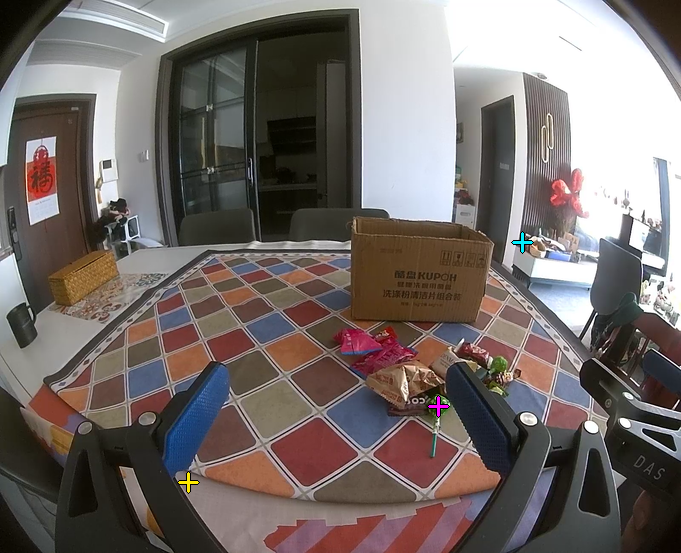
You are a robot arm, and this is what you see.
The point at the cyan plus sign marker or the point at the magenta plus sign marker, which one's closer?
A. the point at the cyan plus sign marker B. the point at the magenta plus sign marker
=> B
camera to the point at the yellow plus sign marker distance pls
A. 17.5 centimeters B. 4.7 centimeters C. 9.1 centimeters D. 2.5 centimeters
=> A
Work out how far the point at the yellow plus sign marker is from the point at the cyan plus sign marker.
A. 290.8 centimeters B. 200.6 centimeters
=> A
